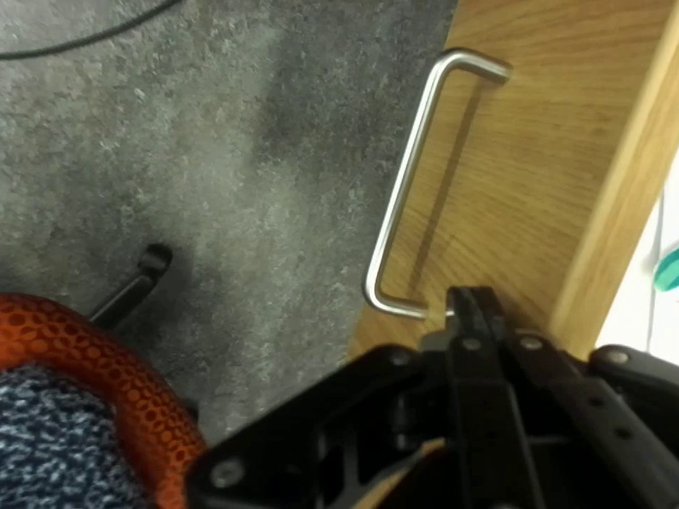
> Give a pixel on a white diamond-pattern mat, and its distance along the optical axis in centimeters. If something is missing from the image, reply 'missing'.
missing
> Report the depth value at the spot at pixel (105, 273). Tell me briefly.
Roughly 94.2 centimeters.
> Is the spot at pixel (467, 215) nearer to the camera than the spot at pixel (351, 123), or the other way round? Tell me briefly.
Looks like the spot at pixel (467, 215).
